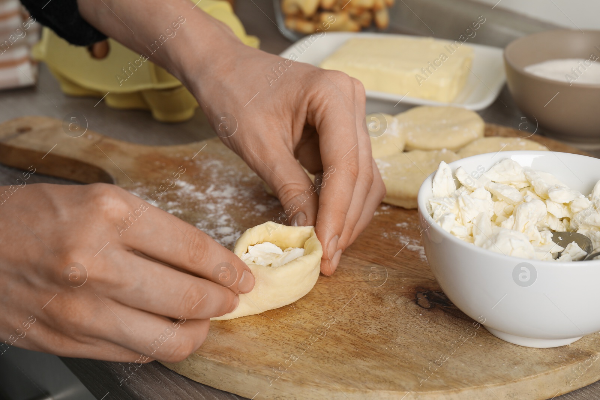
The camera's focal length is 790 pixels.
- please estimate depth for the white rectangular plate
(A) 475.1 cm (B) 250.2 cm (C) 131.7 cm (D) 69.4 cm
- (D) 69.4 cm
- please estimate depth for the block of butter
(A) 98.4 cm (B) 67.4 cm
- (B) 67.4 cm
- please estimate depth for the metal spoon
(A) 5.2 cm (B) 41.8 cm (C) 10.5 cm (D) 20.9 cm
- (B) 41.8 cm
- please estimate depth for point (60, 270)
(A) 36.6 cm (B) 84.0 cm (C) 55.4 cm
- (A) 36.6 cm
- please estimate depth for point (175, 238)
(A) 23.7 cm (B) 38.6 cm
- (B) 38.6 cm
- please estimate depth for point (79, 229)
(A) 36.8 cm (B) 25.1 cm
- (A) 36.8 cm
